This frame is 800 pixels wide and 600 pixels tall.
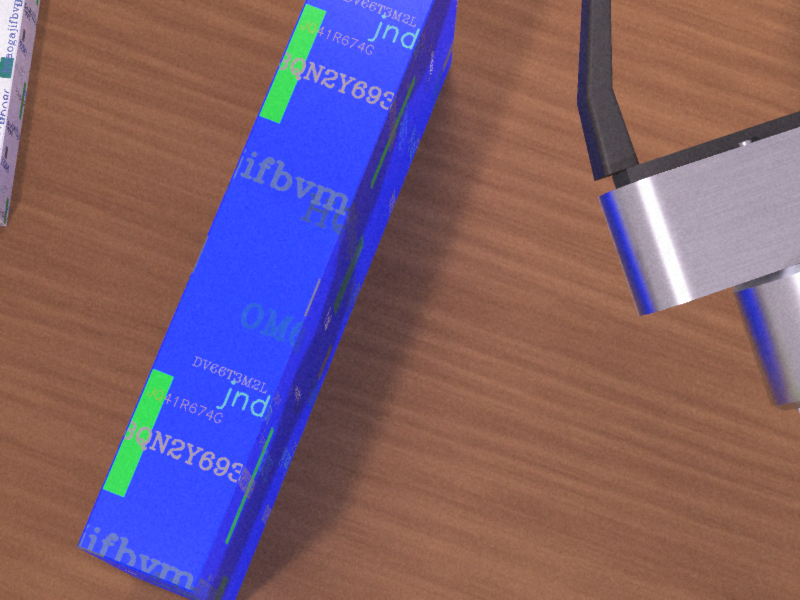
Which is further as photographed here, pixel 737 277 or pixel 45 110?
pixel 45 110

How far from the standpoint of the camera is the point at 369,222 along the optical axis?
0.995 metres

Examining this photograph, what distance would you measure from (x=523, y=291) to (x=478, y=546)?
133 millimetres

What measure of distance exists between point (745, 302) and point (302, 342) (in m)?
0.213

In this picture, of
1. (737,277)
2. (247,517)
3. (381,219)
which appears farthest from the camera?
(381,219)

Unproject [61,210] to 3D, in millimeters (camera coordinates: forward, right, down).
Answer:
(1090, -176, -46)

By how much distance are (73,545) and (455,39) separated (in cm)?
32.9

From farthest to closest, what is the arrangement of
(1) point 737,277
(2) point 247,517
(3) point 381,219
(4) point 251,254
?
(3) point 381,219
(2) point 247,517
(4) point 251,254
(1) point 737,277

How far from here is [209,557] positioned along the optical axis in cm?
86.6

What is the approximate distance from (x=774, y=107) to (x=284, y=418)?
330 millimetres

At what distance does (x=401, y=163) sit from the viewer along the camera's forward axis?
1042 millimetres

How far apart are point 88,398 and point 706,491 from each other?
318 mm

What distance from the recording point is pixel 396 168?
1026mm

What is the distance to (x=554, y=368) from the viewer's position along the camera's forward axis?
107.5cm

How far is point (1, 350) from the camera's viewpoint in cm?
107.6

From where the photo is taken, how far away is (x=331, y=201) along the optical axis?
2.914 feet

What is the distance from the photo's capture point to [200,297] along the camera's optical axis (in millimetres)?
880

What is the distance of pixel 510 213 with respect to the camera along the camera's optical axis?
109.1 centimetres

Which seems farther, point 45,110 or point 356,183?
point 45,110

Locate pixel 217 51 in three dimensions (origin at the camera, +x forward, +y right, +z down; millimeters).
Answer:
(1107, -96, -131)

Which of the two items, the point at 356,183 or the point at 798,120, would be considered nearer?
the point at 798,120

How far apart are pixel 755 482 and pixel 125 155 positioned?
36.6 cm

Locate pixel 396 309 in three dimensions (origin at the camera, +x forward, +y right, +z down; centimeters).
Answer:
(108.1, -0.2, 0.5)
